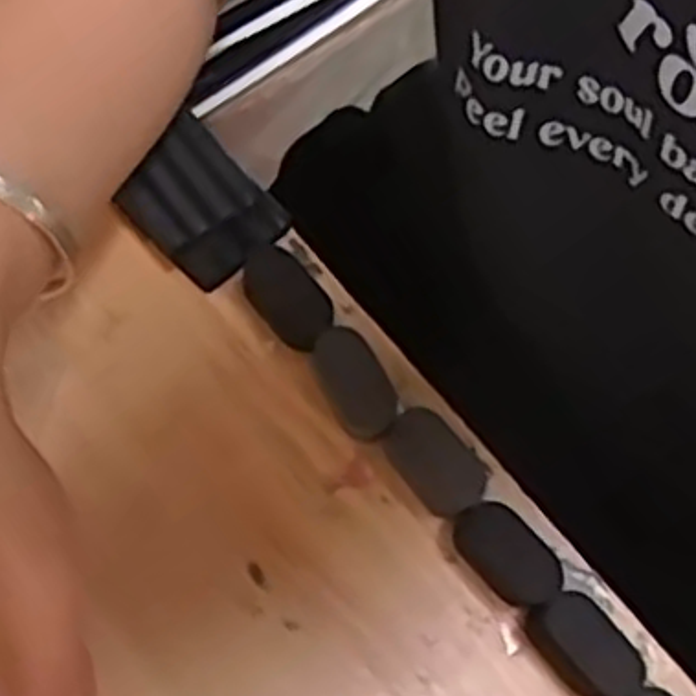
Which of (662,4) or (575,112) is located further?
(575,112)

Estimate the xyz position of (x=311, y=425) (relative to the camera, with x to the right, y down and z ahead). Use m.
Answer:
(-0.013, 0.027, 0.364)

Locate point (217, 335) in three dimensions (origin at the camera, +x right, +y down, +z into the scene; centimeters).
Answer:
(-4.6, -0.4, 36.8)

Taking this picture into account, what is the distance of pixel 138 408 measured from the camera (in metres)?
0.354

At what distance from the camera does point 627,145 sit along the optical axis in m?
0.311

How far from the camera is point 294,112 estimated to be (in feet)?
2.578

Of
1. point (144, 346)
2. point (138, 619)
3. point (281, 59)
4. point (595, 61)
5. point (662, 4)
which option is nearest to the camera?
point (662, 4)

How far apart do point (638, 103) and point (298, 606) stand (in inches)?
7.18

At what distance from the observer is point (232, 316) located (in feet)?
1.219

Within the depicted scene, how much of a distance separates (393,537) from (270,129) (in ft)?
1.592

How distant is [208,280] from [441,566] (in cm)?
12.8

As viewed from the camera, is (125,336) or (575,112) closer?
(575,112)

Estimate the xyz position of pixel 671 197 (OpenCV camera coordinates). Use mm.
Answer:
(89, -42, 307)

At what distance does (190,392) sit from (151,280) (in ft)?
0.149

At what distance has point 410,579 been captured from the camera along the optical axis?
1.151 ft

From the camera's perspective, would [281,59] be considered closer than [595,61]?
No

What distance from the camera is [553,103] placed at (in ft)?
1.039

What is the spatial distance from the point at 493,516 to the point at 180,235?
143 mm

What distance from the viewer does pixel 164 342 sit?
1.201 ft

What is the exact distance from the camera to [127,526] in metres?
0.338

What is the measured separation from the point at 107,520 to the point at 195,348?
68 mm

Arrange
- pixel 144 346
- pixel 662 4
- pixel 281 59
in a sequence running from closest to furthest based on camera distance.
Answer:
pixel 662 4
pixel 144 346
pixel 281 59

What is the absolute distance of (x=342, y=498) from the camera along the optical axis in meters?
0.357
